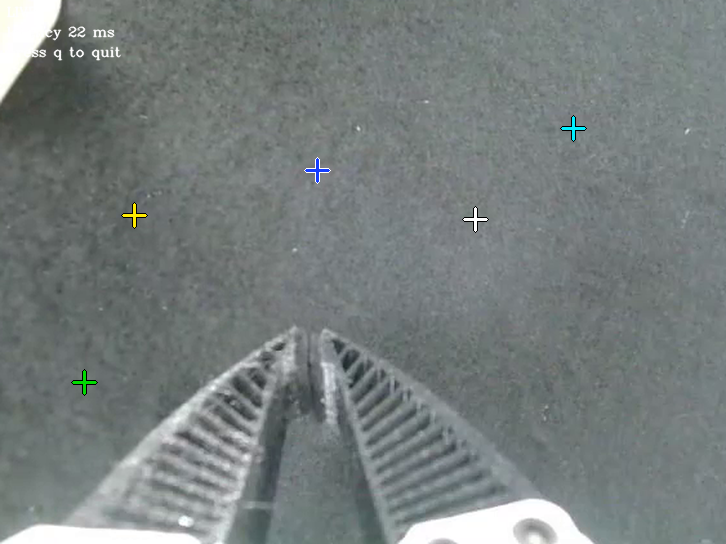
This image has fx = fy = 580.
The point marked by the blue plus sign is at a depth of 172 millimeters.
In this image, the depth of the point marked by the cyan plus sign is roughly 198 millimeters.
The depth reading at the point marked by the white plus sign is 184 millimeters.
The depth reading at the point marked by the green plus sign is 148 millimeters.
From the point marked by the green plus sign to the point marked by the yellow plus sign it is 45 millimeters.
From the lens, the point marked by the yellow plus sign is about 156 millimeters away.
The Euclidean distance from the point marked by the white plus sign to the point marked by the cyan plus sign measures 50 millimeters.
